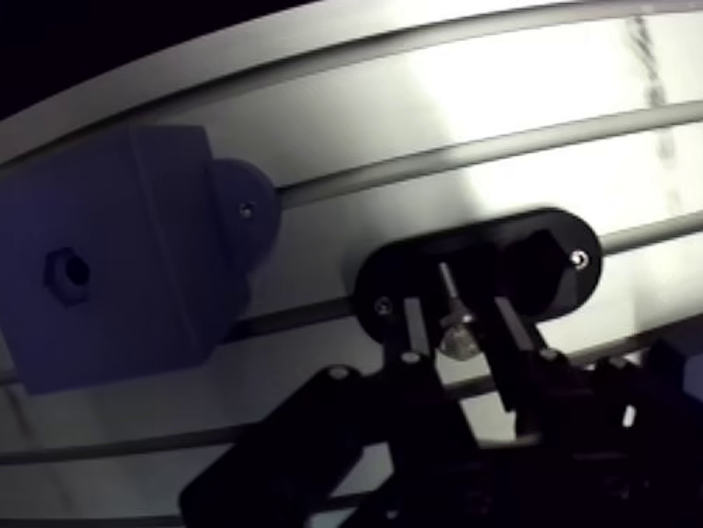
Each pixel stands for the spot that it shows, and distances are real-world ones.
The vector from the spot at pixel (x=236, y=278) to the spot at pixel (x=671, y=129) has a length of 19.5 centimeters.
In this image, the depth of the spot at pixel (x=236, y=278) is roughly 20.9 centimeters.
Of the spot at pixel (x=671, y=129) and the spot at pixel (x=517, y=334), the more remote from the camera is the spot at pixel (x=671, y=129).
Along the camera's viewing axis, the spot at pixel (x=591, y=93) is 19.8 centimeters out.
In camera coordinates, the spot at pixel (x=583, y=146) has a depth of 20.3 centimeters.
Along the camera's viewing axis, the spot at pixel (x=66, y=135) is 21.3 centimeters out.
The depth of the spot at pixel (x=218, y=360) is 23.4 centimeters.
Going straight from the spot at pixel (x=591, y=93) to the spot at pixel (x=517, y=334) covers 11.4 centimeters.
